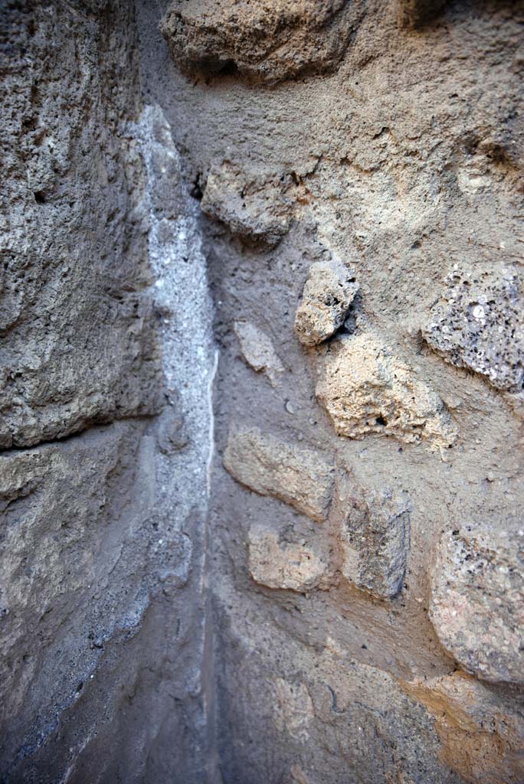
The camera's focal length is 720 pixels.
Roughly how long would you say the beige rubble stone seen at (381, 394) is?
14.0 cm.
